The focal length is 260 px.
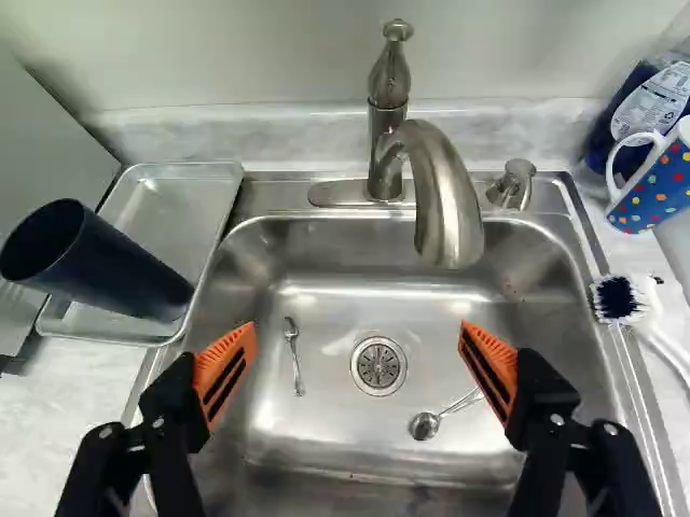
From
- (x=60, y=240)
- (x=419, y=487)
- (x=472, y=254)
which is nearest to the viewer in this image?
(x=472, y=254)

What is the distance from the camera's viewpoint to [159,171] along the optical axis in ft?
1.593

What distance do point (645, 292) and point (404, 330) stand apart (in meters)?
0.360

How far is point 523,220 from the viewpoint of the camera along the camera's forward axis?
0.401 metres

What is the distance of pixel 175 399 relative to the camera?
109 millimetres

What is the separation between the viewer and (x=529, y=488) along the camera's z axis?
0.081m

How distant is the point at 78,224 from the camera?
0.846ft

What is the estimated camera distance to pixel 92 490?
0.080 m

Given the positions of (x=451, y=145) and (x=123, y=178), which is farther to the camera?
(x=123, y=178)

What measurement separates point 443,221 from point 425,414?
428 millimetres

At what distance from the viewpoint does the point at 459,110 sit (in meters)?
0.390

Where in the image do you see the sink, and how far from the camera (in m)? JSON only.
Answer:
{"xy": [323, 431], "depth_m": 0.472}

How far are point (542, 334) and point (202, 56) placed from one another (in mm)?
656

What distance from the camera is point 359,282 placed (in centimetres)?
57.1

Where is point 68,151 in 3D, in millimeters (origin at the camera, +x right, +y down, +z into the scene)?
(-433, -179, 376)

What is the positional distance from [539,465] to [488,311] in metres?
0.492

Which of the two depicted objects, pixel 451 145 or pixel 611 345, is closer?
pixel 451 145

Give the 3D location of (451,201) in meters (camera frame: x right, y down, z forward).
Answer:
(0.067, -0.047, 0.179)
